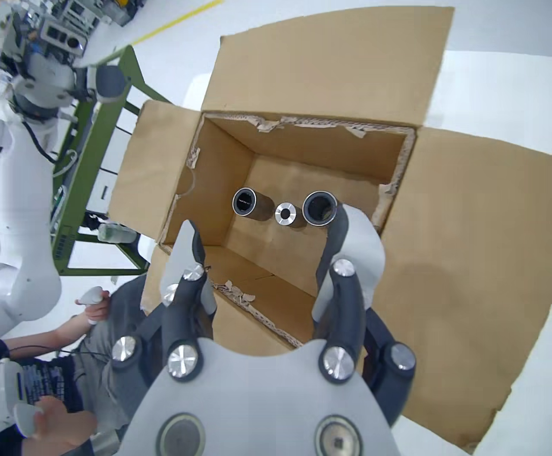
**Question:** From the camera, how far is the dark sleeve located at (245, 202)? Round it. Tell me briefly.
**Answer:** The dark sleeve located at (245, 202) appears at a camera distance of 38 centimetres.

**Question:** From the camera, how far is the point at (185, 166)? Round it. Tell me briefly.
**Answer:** The point at (185, 166) appears at a camera distance of 33 centimetres.

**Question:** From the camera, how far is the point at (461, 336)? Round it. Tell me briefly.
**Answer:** The point at (461, 336) appears at a camera distance of 14 centimetres.

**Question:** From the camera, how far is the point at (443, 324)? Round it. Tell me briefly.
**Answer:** The point at (443, 324) appears at a camera distance of 14 centimetres.

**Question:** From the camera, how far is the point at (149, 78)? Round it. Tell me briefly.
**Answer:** The point at (149, 78) appears at a camera distance of 219 centimetres.

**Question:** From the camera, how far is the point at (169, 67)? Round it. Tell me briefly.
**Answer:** The point at (169, 67) appears at a camera distance of 204 centimetres.

